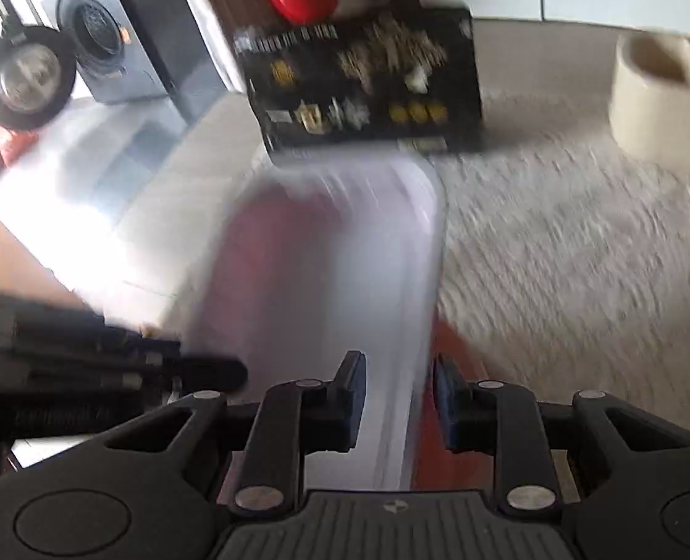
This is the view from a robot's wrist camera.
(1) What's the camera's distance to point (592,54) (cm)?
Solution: 113.4
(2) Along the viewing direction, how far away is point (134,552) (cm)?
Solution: 4.6
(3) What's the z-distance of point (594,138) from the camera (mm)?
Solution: 414
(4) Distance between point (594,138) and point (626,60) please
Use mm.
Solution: 101
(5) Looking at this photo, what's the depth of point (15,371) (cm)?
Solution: 16.0
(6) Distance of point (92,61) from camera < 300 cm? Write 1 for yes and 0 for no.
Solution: 1
